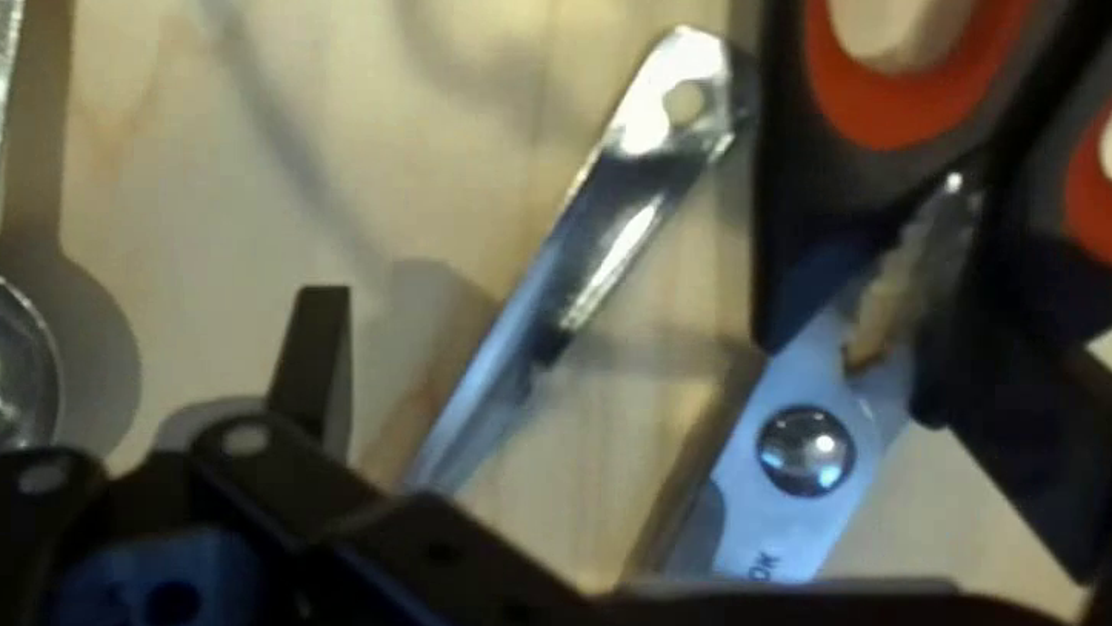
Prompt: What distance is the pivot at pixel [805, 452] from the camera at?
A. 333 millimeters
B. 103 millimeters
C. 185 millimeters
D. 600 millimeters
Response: C

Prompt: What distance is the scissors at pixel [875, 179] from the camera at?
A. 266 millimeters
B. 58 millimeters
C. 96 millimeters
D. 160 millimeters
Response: D

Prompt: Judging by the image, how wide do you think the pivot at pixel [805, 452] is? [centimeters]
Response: 1.5 centimeters

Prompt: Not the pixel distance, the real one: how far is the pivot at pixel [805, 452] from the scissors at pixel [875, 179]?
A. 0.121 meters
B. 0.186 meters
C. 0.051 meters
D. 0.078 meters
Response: C

